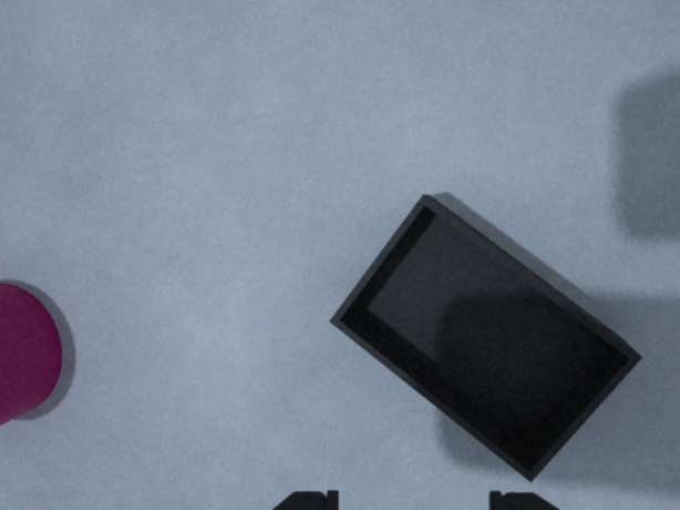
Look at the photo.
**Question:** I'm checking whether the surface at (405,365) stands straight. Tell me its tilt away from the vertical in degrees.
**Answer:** 1

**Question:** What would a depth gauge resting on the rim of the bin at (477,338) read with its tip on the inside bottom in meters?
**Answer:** 0.020

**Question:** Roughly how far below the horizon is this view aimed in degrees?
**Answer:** 74

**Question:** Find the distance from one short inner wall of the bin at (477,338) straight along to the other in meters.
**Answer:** 0.075

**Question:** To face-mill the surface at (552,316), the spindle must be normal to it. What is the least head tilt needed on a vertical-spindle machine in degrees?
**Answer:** 0

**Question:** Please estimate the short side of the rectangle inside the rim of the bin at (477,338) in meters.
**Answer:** 0.046

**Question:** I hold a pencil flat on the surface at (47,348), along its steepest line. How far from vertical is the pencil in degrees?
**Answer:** 2

